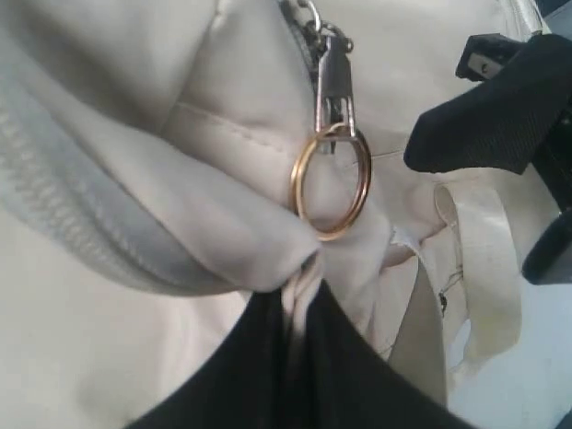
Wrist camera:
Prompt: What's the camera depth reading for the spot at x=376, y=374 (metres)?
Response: approx. 0.076 m

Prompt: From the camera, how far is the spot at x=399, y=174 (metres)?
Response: approx. 0.292 m

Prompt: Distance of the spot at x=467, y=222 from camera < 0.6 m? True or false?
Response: true

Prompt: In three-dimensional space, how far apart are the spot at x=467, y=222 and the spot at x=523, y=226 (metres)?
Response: approx. 0.053 m

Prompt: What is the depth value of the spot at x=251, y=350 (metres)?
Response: approx. 0.083 m

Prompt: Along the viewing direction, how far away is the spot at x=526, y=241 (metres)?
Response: approx. 0.317 m

